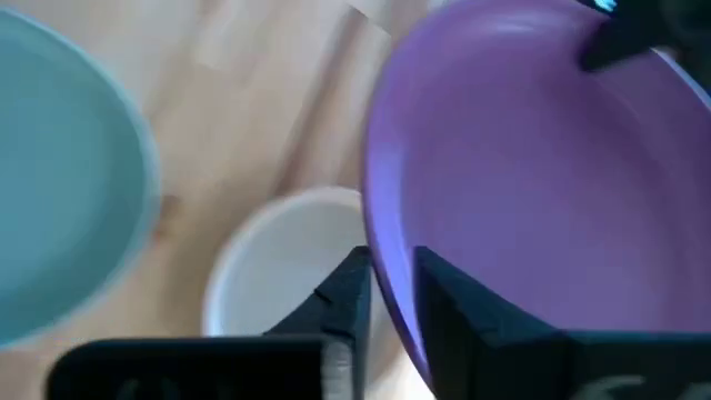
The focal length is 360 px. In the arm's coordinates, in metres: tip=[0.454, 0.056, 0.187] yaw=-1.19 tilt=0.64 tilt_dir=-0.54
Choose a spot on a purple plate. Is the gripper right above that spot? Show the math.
Purple plate: pixel (539, 160)
Where the gripper would land: (250, 227)
Offset right in the picture ≈ 0.081 m
Offset up in the picture ≈ 0.036 m
Picture right, in the arm's axes = (cos(yaw), sin(yaw)) = (cos(-1.19), sin(-1.19)) = (0.372, -0.928)
Picture up, in the arm's axes = (-sin(yaw), cos(yaw)) = (0.928, 0.372)
Move = offset right * picture right + offset up * picture up = 0.081 * (0.372, -0.928) + 0.036 * (0.928, 0.372) = (0.064, -0.062) m
Target = tip + move = (0.454, 0.056) + (0.064, -0.062) = (0.518, -0.006) m
Length of the move = sqrt(0.064^2 + (-0.062)^2) = 0.089 m
Lined up (within 0.02 m)? 0.089 >= 0.02, so no
